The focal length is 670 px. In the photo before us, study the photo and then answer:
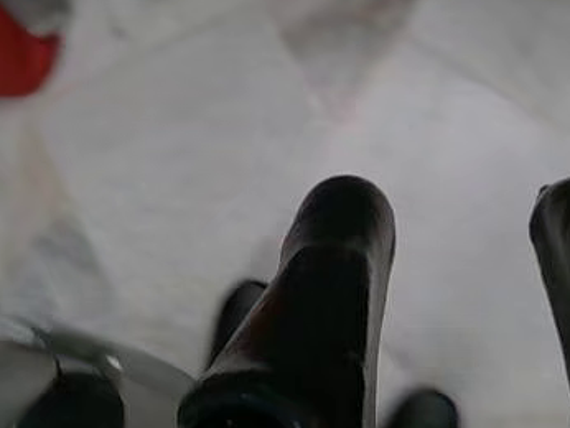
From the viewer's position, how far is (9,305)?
774 mm

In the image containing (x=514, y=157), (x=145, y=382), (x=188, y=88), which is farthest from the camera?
(x=188, y=88)

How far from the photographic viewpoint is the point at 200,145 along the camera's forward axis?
71.1 centimetres

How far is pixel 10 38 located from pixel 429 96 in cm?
44.4

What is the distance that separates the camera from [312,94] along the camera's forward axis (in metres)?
0.68

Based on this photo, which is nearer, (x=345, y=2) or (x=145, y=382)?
(x=145, y=382)

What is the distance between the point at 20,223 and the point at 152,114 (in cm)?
19.3

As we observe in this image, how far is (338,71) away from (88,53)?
0.29 meters

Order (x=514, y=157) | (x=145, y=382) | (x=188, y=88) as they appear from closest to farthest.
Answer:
(x=145, y=382) < (x=514, y=157) < (x=188, y=88)

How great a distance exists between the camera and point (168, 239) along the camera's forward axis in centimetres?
71.6

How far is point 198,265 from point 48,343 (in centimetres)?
36.7

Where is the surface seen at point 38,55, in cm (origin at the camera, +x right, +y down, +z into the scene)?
(-27.2, -17.7, 76.0)

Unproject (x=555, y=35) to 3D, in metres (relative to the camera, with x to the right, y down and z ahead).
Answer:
(0.270, -0.178, 0.631)

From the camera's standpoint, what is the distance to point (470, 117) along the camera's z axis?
0.64 meters

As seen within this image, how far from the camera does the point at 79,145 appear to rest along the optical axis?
2.481 ft

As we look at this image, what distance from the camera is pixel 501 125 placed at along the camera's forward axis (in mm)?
634

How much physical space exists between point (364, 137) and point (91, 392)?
1.323ft

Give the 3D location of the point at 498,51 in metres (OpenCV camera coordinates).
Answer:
(0.213, -0.162, 0.640)

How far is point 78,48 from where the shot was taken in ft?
2.54

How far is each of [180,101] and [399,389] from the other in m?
0.37

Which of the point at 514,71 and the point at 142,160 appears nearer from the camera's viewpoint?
the point at 514,71

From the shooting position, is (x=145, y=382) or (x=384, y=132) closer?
(x=145, y=382)

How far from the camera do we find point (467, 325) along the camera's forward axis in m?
0.63
